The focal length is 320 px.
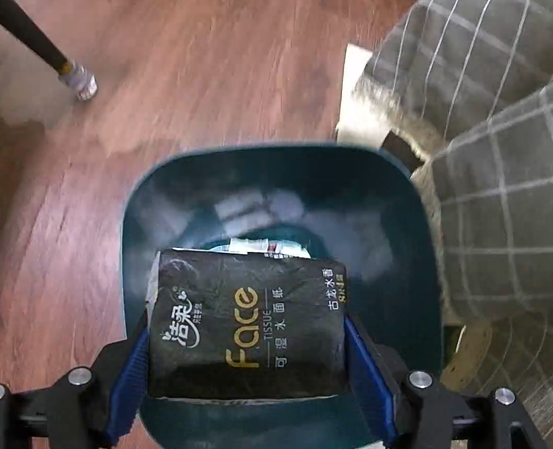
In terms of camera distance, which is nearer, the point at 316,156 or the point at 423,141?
the point at 316,156

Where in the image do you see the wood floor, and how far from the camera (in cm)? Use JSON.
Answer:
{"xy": [200, 45], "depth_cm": 57.4}

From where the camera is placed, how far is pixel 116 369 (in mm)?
70

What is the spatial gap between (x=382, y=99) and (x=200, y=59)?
41.3cm

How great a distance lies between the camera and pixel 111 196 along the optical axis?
0.47m

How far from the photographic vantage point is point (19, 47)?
0.52 meters

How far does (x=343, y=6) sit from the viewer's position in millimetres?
674

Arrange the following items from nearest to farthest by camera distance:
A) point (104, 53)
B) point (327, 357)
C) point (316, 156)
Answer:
point (327, 357)
point (316, 156)
point (104, 53)

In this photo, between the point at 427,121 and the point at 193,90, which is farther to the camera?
the point at 193,90

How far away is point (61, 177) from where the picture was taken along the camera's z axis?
46.8cm

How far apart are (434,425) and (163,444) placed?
0.593ft

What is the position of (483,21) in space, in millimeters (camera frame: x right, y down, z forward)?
(149, -142, 152)

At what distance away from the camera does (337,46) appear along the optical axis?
0.63m

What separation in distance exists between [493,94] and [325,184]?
0.17 meters

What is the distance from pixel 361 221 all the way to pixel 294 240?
0.560 feet

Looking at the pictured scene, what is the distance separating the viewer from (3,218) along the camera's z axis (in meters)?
0.43

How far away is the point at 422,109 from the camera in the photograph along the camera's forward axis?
0.25 m

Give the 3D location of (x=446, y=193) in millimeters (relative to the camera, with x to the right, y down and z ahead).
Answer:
(114, -21, 191)
